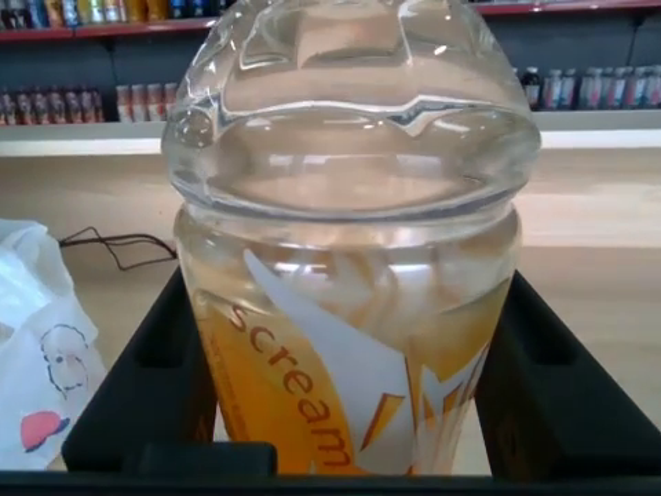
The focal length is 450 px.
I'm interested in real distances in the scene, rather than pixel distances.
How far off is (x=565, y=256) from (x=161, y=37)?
74.28 inches

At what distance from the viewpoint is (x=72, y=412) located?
30.4cm

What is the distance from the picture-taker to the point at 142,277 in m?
0.555

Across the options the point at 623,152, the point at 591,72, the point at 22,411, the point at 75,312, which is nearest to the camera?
the point at 22,411

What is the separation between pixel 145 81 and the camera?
1.962 meters

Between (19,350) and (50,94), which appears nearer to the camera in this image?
(19,350)

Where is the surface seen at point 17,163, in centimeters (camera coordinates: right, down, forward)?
(-45.7, -12.4, 61.9)

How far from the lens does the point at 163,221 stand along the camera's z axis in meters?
0.644

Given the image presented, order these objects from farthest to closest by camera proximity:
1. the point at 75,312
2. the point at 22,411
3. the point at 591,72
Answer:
the point at 591,72 > the point at 75,312 > the point at 22,411

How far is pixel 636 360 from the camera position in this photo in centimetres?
39.5

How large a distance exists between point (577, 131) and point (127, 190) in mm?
573

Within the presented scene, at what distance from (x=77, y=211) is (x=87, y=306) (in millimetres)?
221

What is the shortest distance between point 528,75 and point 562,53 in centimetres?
21.3

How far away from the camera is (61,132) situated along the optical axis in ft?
1.857

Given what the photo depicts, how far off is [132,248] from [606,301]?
0.594 m

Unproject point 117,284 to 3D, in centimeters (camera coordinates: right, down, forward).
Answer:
(-26.4, 4.5, 53.6)

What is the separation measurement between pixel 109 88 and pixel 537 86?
1.788 m

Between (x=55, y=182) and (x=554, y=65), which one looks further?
(x=554, y=65)

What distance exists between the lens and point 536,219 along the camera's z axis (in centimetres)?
58.5

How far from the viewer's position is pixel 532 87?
5.503 feet

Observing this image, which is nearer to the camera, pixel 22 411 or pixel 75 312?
pixel 22 411

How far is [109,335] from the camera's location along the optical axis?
443 mm

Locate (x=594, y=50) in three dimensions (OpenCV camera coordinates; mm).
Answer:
(1009, -760, 1750)
